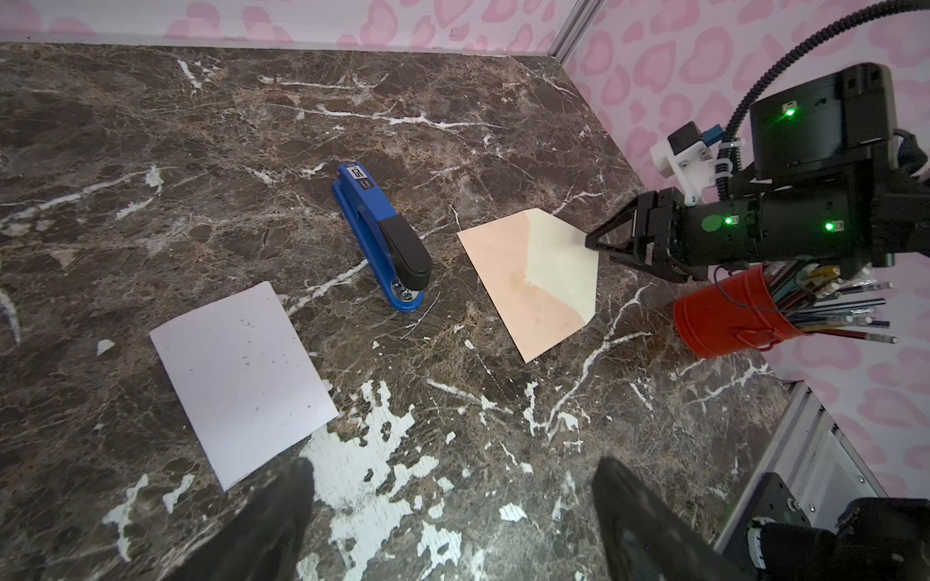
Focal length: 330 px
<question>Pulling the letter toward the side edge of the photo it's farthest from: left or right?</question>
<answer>right</answer>
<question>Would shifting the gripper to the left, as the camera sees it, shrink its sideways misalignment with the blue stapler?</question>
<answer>yes</answer>
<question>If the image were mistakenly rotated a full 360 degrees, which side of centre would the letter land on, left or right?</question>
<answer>left</answer>
